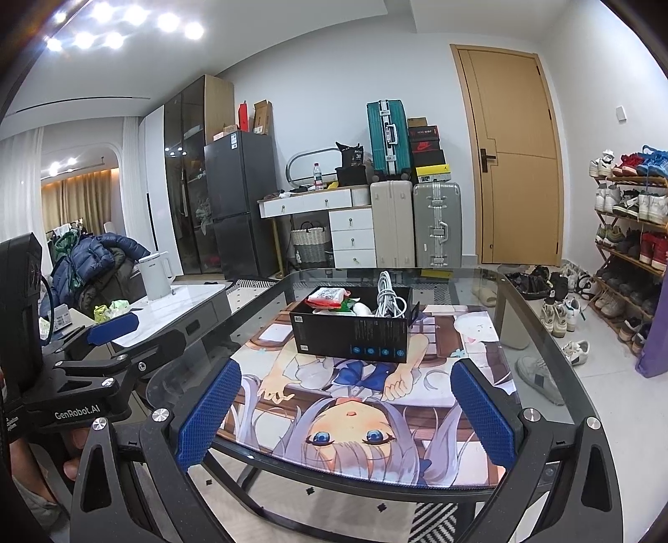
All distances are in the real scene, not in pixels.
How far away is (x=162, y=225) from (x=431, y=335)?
3.38 meters

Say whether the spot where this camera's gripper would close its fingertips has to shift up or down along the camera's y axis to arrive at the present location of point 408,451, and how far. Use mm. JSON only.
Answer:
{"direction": "down", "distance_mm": 125}

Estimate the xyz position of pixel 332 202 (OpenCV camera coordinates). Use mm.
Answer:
(-104, -663, 1881)

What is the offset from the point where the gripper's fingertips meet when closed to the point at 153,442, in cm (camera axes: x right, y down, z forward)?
(-5.7, 0.8, -8.1)

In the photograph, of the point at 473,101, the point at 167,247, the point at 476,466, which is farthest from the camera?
the point at 167,247

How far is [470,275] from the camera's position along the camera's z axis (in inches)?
28.31

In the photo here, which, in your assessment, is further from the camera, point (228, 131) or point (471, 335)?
point (228, 131)

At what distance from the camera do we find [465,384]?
89 mm

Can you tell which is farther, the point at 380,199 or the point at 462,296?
the point at 380,199

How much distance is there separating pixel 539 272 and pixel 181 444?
207.1 centimetres

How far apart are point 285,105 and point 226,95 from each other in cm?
81.2

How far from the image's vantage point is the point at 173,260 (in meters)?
2.71

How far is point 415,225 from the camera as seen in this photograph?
1.76 meters

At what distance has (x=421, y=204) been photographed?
5.498ft

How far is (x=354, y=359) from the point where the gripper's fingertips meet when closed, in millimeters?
256

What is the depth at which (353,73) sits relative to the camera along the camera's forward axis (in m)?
1.79

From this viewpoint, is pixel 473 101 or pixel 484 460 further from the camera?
pixel 473 101

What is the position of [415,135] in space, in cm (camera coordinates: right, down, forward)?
(52.5, -116.7, 165.2)

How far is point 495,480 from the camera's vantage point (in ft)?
0.51

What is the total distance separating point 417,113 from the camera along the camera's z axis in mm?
1799

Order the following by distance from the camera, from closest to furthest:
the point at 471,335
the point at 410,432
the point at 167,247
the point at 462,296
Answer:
1. the point at 410,432
2. the point at 471,335
3. the point at 462,296
4. the point at 167,247

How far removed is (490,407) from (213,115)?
3031 mm

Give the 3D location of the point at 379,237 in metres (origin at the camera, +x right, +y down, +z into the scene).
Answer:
(0.244, -0.390, 1.880)

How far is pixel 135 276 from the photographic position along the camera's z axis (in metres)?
1.35

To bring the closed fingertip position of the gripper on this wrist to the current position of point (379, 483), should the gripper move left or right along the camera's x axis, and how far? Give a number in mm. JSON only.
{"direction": "right", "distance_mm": 29}

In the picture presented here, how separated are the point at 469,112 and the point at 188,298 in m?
2.48

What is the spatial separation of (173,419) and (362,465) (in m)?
0.21
